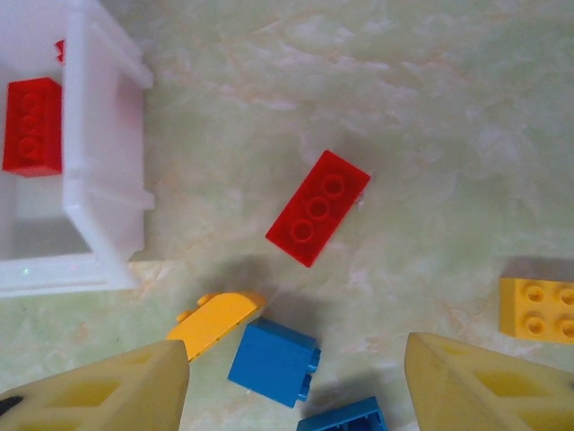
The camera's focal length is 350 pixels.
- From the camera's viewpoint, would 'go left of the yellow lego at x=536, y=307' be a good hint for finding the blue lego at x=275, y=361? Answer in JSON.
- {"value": "yes"}
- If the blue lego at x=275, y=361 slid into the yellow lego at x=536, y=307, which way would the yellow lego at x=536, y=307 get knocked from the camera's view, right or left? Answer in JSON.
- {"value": "right"}
